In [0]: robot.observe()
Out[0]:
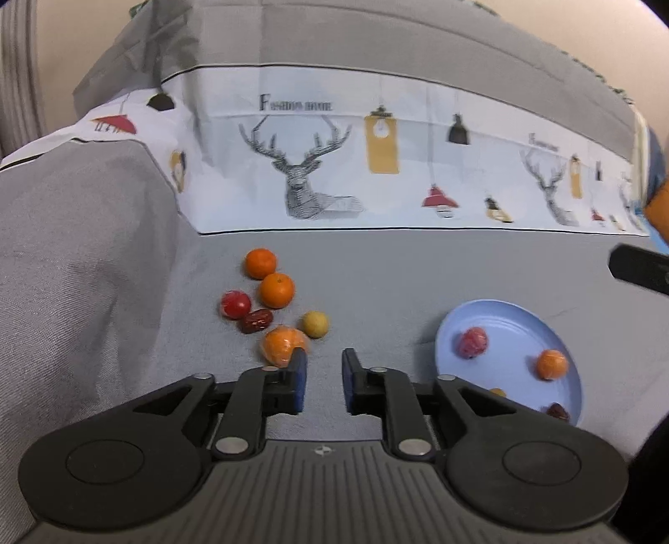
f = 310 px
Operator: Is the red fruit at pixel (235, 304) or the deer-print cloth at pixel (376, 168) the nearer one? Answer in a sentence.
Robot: The red fruit is closest.
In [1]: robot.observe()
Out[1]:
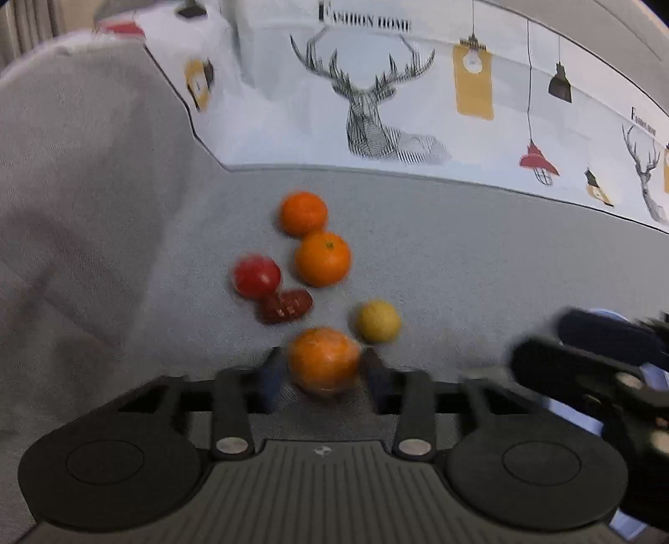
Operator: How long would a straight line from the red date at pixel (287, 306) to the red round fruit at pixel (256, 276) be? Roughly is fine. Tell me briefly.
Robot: Around 3 centimeters.
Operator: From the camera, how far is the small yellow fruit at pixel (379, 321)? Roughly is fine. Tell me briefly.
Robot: About 18 centimeters.
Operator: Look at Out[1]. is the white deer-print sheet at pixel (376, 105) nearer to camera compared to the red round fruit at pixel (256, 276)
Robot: no
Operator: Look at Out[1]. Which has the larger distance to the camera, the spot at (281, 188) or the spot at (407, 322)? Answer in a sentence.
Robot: The spot at (281, 188) is the more distant one.
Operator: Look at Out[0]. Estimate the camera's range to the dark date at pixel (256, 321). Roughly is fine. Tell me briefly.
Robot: 30 centimeters from the camera.
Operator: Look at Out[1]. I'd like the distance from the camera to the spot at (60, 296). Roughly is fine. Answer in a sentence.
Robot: I'd estimate 12 centimeters.
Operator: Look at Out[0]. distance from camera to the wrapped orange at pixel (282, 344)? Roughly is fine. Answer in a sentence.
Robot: It's about 26 centimeters away.
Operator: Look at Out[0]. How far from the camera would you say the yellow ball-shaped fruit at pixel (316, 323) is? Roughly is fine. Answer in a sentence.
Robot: The yellow ball-shaped fruit at pixel (316, 323) sits about 30 centimeters away.
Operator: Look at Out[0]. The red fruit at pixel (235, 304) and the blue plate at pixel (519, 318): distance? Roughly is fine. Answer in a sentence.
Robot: That's roughly 33 centimeters.
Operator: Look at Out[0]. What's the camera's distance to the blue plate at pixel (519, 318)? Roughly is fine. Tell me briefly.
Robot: Maybe 33 centimeters.
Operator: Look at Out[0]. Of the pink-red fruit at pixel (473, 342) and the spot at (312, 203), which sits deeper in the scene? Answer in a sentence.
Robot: I think the spot at (312, 203).
